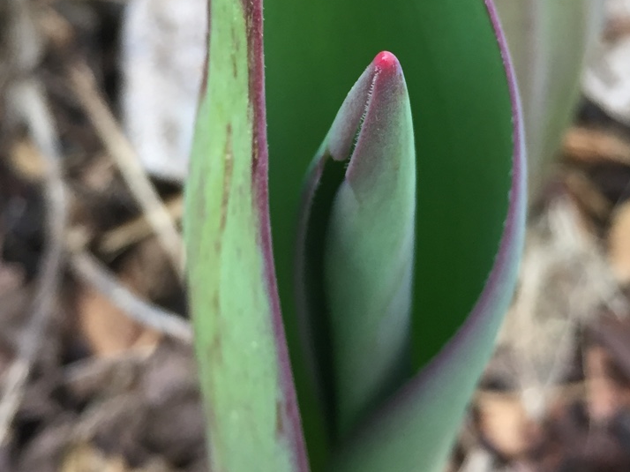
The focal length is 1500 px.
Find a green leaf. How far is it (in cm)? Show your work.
Pixel: (360, 248)
Endpoints: (340, 439), (383, 51)
Size in the image = sqrt((383 - 340)^2 + (439 - 51)^2) = 390 px
True size ≈ 3.5 cm
Depth = focal length * true size / size in the image = 1500 * 3.5 / 390 = 13.5 cm
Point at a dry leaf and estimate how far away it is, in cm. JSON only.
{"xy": [164, 73], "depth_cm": 20.4}
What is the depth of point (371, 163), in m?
0.125
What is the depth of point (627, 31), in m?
0.220
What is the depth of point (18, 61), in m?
0.201
